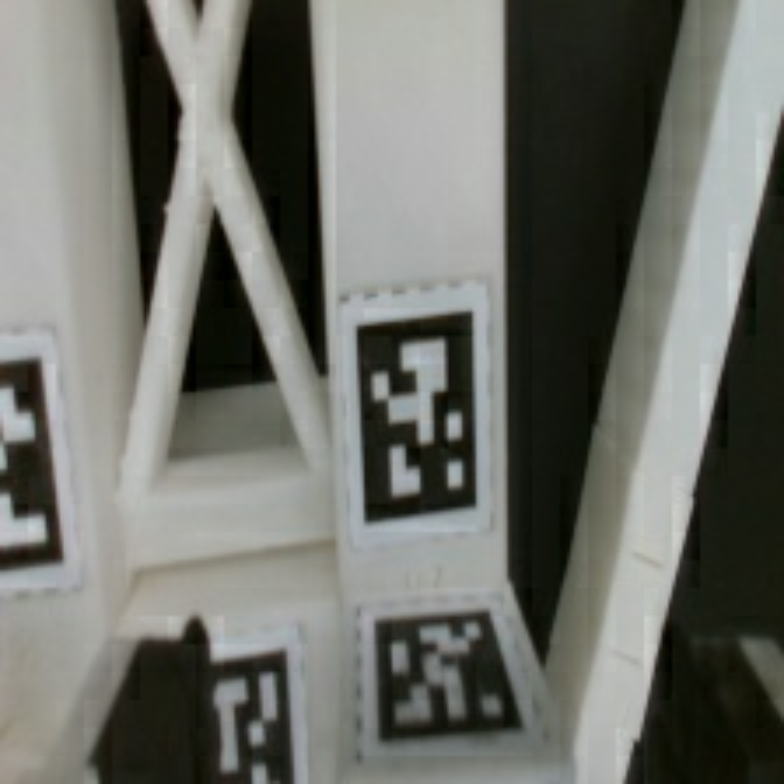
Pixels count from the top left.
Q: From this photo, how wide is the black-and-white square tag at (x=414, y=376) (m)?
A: 0.024m
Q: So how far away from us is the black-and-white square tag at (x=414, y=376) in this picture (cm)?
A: 9.0cm
